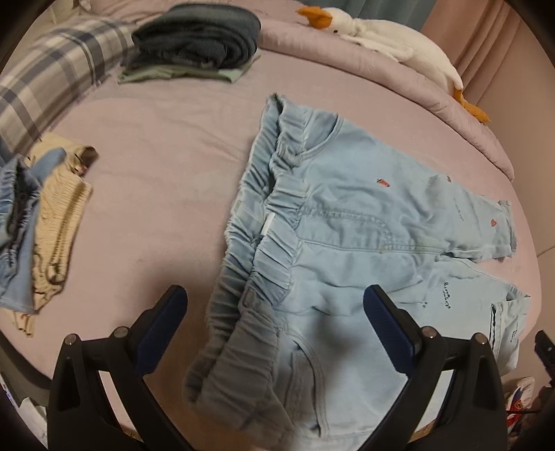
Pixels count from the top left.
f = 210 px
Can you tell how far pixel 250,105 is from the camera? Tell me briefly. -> Maybe 25 centimeters.
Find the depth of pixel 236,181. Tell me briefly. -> Somewhere near 19 centimeters.
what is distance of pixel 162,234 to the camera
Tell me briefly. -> 15 centimeters or so.
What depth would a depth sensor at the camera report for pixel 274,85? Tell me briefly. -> Roughly 29 centimeters.
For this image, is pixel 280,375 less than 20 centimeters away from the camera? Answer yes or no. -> yes
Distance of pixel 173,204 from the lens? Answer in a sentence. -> The depth is 16 centimeters.
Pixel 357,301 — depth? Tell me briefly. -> Close to 14 centimeters.
